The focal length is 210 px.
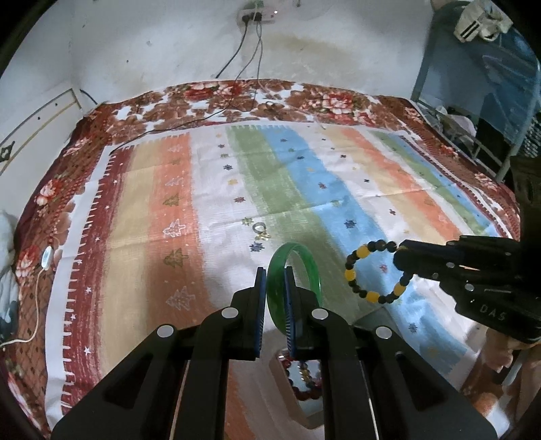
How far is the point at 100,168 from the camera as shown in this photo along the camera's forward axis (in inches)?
16.98

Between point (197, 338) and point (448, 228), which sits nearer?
point (197, 338)

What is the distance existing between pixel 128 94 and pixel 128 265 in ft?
3.263

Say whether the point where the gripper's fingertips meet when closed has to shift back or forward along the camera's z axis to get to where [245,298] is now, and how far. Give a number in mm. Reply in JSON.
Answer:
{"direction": "back", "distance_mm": 37}

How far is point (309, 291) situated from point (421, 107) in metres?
1.619

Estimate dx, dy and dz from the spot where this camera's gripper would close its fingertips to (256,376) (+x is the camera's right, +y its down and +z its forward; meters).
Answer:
(-0.020, 0.149, 0.069)

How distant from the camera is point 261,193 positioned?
0.428 m

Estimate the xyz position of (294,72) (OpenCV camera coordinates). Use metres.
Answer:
(0.109, -0.805, 0.893)

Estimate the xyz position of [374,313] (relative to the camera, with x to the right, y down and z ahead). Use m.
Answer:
(0.155, 0.138, 0.272)

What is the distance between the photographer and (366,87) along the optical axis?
1.010 meters

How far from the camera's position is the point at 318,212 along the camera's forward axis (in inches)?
16.10

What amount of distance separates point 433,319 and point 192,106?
1.007 metres

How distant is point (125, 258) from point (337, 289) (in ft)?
1.150

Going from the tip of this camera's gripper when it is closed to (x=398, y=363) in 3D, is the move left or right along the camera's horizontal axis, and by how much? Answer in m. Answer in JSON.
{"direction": "right", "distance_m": 0.041}

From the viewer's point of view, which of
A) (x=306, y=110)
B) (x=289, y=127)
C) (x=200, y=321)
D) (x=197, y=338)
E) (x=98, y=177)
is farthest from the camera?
(x=306, y=110)

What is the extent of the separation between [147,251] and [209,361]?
0.310 metres

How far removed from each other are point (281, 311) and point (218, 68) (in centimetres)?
109.6

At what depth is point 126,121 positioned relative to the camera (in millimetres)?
598

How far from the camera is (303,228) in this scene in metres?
0.376

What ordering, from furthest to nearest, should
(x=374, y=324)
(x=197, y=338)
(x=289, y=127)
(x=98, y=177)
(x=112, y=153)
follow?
(x=289, y=127) → (x=112, y=153) → (x=98, y=177) → (x=374, y=324) → (x=197, y=338)

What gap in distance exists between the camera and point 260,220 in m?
0.377

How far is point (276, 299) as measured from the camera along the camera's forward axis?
118 mm

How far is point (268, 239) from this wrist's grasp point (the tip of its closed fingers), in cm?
21.9

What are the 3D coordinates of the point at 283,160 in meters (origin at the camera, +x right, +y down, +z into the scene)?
(0.025, -0.163, 0.523)

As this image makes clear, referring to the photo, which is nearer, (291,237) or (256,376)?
(256,376)

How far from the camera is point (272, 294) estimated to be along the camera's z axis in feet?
0.393

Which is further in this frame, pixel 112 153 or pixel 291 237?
pixel 112 153
